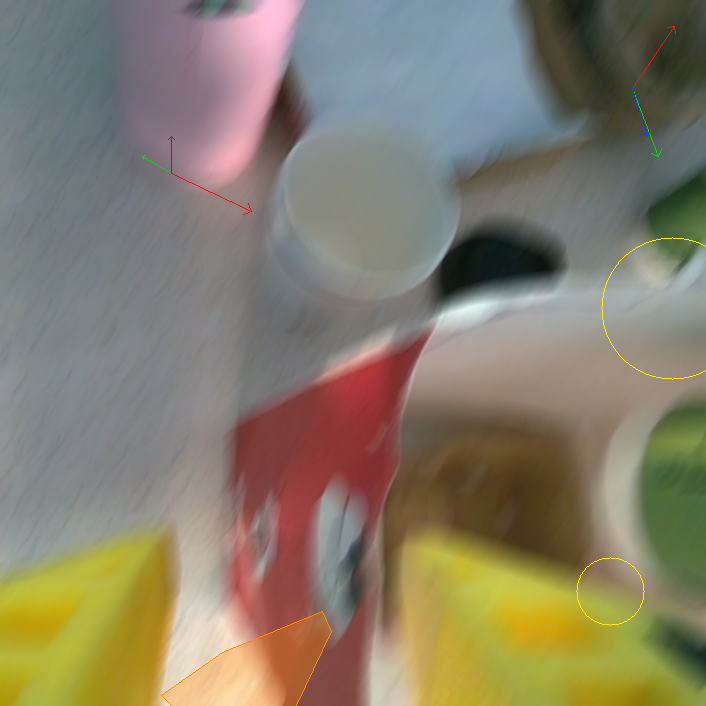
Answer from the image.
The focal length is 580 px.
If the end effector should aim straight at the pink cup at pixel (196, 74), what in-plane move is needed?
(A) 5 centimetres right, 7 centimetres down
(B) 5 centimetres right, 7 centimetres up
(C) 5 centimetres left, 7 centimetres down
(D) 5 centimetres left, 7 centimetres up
D
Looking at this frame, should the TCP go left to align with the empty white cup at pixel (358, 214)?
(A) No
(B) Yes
A
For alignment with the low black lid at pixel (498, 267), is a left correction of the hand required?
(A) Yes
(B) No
B
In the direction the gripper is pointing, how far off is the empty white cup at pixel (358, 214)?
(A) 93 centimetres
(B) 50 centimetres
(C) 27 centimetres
C
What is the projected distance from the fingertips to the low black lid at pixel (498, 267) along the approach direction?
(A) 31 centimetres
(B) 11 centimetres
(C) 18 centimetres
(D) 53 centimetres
A
